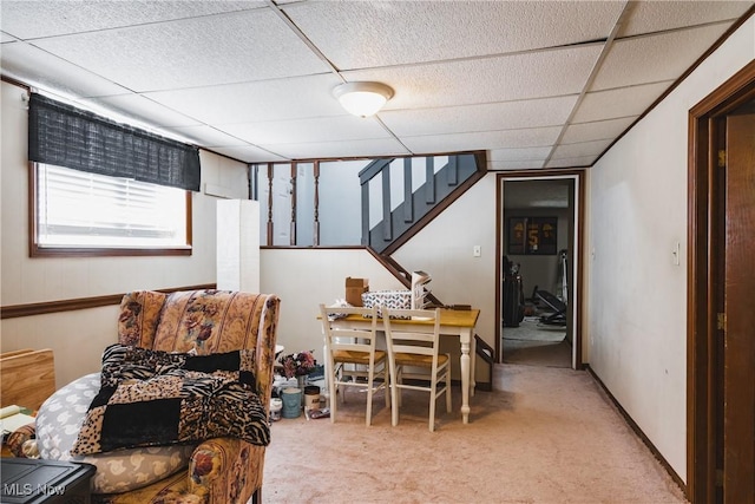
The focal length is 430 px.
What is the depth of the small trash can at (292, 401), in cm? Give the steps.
Edge pixels: (291, 387), (291, 418)
Physical span ≈ 24.2 cm
Span in pixels = 418 - 387 = 31 px
Depth = focal length * physical span / span in pixels = 430 * 24.2 / 31 = 335.7 cm
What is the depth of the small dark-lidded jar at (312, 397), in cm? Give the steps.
Edge pixels: (312, 385), (312, 409)
Physical span ≈ 18.9 cm
Span in pixels = 409 - 385 = 24 px
Depth = focal length * physical span / span in pixels = 430 * 18.9 / 24 = 338.6 cm
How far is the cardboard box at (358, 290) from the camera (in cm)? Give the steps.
Edge pixels: (356, 277), (356, 307)
Physical span ≈ 25.7 cm
Span in pixels = 307 - 277 = 30 px
Depth = focal length * physical span / span in pixels = 430 * 25.7 / 30 = 368.4 cm
